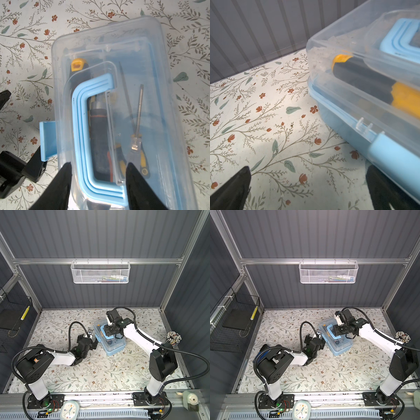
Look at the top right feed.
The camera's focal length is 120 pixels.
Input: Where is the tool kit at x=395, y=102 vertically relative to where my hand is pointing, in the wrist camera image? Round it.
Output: 5 cm up
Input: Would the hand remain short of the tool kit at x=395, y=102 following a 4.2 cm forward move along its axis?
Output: no
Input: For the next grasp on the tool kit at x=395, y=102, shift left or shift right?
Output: right
